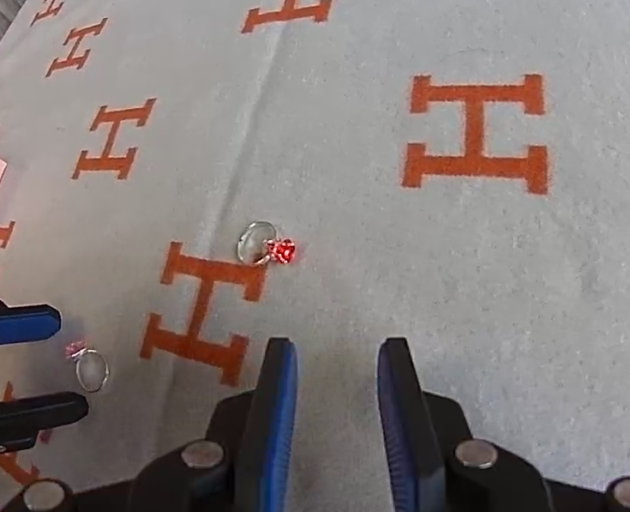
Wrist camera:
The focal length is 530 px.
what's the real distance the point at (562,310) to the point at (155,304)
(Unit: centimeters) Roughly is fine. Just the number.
14
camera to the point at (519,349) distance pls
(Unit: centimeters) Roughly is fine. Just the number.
13
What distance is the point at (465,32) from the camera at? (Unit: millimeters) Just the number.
173
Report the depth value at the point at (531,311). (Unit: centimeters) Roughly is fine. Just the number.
13
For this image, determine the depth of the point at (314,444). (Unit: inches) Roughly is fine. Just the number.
6
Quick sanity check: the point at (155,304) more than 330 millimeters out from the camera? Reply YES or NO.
NO.
